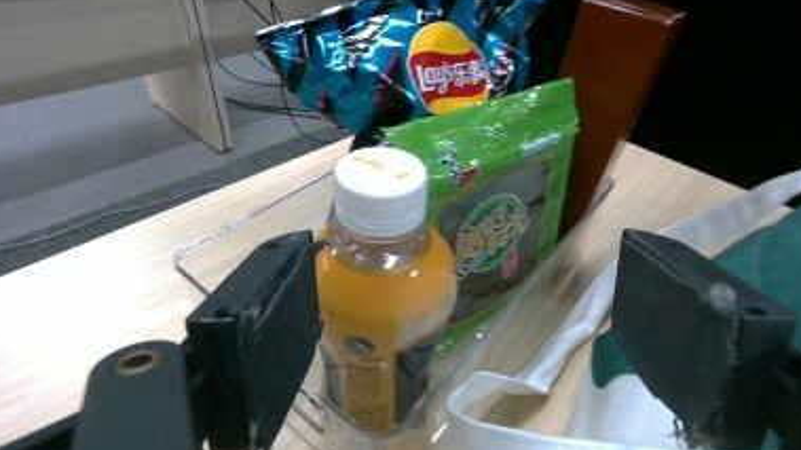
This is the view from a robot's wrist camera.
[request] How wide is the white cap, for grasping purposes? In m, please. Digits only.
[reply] 0.029
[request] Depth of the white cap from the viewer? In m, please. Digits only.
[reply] 0.146
